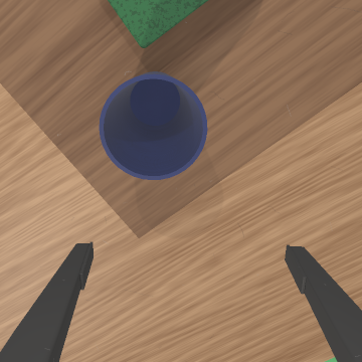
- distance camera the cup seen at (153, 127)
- 394 millimetres.
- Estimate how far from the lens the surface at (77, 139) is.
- 403 millimetres.
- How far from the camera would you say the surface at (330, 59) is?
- 389 millimetres.
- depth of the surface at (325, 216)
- 442 millimetres.
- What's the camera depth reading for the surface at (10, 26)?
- 365 millimetres.
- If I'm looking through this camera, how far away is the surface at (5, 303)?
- 463 millimetres.
